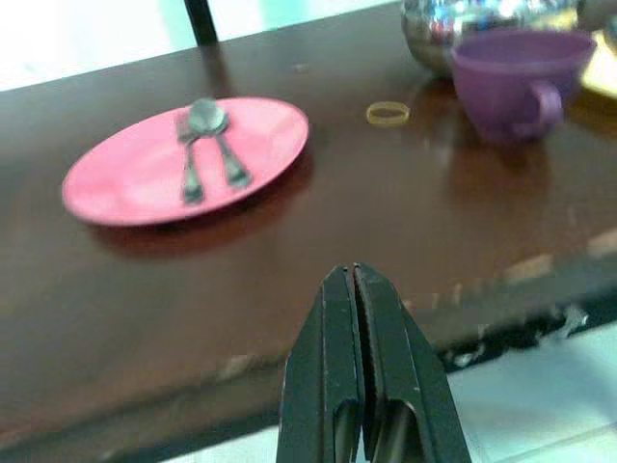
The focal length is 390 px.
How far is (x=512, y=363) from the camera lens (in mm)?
890

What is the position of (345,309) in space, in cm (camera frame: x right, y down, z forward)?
(0.8, 1.8, 8.3)

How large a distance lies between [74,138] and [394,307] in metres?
0.538

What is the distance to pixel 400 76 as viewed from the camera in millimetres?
490

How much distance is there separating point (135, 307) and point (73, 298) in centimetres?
5.2

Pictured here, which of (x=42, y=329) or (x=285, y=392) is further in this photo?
(x=42, y=329)

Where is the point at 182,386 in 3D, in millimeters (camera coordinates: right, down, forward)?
(-68, 85, 203)

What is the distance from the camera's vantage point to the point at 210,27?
2.795 ft

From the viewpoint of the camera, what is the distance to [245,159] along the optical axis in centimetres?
36.5

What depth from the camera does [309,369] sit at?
0.070m

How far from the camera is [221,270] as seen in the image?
10.46 inches

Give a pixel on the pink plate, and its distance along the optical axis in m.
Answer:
(179,155), 0.390 m

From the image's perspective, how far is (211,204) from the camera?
12.01 inches

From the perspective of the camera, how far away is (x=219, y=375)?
0.206 metres

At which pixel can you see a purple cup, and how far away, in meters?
(520, 83), 0.284 meters

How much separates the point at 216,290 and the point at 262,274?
0.032m

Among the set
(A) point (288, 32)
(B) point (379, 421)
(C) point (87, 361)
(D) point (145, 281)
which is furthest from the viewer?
(A) point (288, 32)

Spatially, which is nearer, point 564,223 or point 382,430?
point 382,430

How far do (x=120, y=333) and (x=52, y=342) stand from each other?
0.045m
